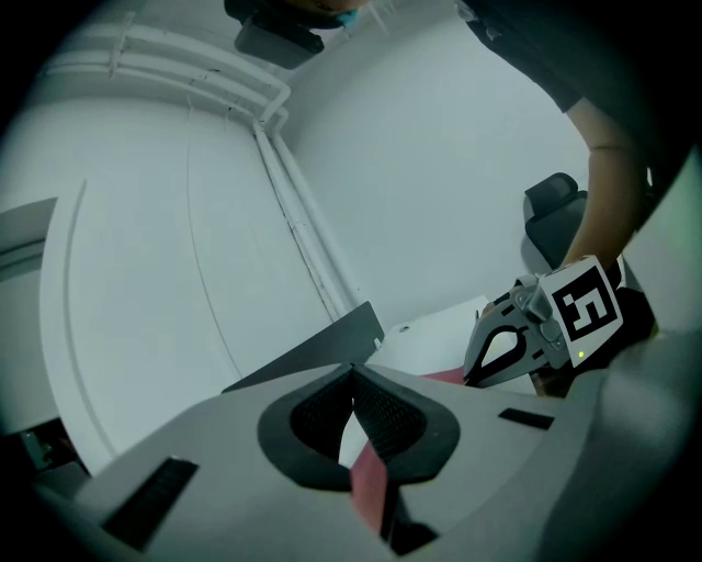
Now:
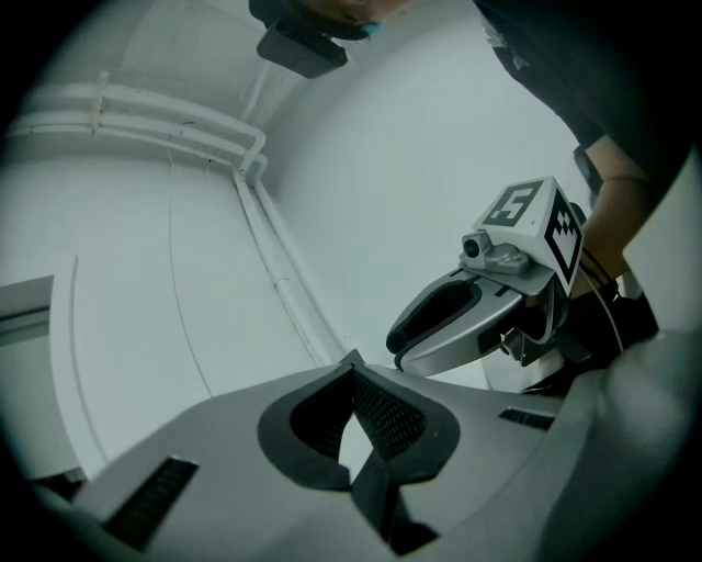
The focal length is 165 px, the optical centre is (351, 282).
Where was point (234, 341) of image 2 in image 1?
[248, 277]
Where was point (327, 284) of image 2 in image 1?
[343, 238]
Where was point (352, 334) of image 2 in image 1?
[366, 287]
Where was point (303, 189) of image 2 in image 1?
[324, 144]
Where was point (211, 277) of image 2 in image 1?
[228, 212]
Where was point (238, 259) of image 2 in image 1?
[256, 201]
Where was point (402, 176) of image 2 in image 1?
[428, 139]
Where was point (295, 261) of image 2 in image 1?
[312, 212]
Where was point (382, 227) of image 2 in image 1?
[405, 185]
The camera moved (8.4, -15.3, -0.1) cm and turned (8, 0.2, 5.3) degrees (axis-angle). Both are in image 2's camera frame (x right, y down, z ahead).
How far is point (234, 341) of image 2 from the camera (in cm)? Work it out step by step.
Same point in image 1: (248, 277)
Lens distortion: too large to triangulate
Estimated depth: about 59.4 cm
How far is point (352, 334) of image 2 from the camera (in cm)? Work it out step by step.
Same point in image 1: (366, 287)
Lens distortion: small
Corrected for the turn = (366, 287) rotated by (-8, -0.2, -5.3) degrees = (367, 309)
Disparity in y = 309 - 334 = -25 px
Pixels from centre = 309 - 282 = 27 px
Depth = (focal length * move down - pixels from centre * move ahead) / disparity = (165 * (-15.3) - 27 * (-0.1)) / (-25) = (-2524.5 - (-2.7)) / (-25) = -2521.8 / (-25) = 100.9 cm
